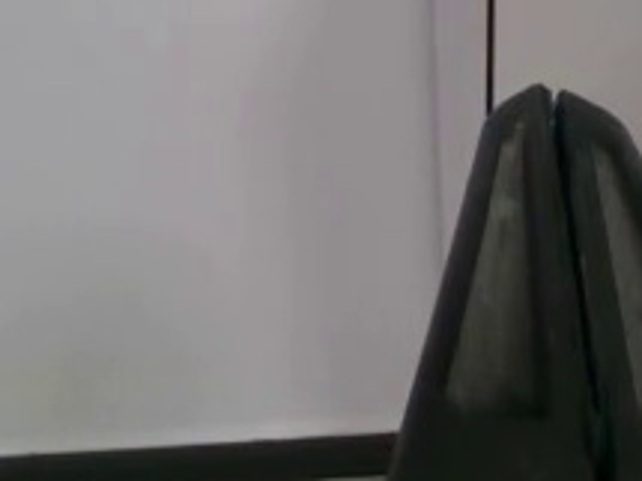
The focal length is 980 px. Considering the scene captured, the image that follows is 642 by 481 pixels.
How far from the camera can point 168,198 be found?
69.8 centimetres

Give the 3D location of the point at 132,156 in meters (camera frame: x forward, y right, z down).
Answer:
(0.671, -0.121, -0.056)

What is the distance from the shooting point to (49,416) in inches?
35.18

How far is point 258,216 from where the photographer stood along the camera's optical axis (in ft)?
2.320

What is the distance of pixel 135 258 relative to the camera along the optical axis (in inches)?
29.18

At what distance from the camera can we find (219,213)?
2.316ft

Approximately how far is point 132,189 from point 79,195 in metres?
0.037

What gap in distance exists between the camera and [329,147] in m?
0.658

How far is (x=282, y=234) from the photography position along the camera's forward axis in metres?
0.718

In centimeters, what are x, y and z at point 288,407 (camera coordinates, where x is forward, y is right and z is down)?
(87.9, -2.4, 14.4)

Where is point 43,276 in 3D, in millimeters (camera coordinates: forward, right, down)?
(760, -199, 25)

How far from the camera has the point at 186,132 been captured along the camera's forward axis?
2.147 feet

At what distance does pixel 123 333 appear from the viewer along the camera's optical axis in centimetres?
80.6
